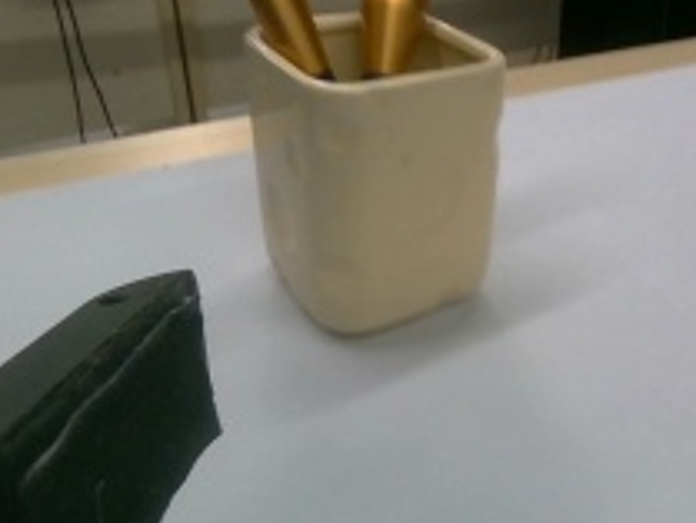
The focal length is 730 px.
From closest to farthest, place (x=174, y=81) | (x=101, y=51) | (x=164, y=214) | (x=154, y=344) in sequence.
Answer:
(x=154, y=344) → (x=164, y=214) → (x=101, y=51) → (x=174, y=81)

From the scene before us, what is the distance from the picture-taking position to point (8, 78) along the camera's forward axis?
138.4cm

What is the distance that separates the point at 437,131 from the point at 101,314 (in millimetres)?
188

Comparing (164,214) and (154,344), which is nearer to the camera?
(154,344)

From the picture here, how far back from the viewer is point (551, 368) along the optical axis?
27.9 cm

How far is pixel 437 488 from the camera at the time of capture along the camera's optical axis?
0.236 m

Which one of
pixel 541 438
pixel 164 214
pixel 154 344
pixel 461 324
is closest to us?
pixel 154 344

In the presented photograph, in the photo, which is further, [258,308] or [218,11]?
[218,11]

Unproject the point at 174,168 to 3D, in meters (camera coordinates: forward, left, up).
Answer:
(0.431, 0.095, 0.053)

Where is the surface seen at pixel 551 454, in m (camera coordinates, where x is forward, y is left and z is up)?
(0.243, -0.070, -0.067)

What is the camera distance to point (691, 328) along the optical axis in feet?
0.966

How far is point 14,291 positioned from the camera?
0.337 metres

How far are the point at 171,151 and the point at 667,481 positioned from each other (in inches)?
14.96

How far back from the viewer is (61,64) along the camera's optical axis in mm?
1414

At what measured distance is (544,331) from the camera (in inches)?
11.74

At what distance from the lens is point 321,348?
29.6 cm

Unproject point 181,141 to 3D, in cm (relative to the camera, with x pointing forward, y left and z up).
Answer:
(51.6, 11.0, 8.2)

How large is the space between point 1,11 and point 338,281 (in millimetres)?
1268

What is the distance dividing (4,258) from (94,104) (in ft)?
3.930

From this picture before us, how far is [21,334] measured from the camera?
12.30 inches

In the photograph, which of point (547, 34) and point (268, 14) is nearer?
point (268, 14)

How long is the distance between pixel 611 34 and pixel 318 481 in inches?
58.28

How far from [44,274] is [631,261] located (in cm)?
27.0
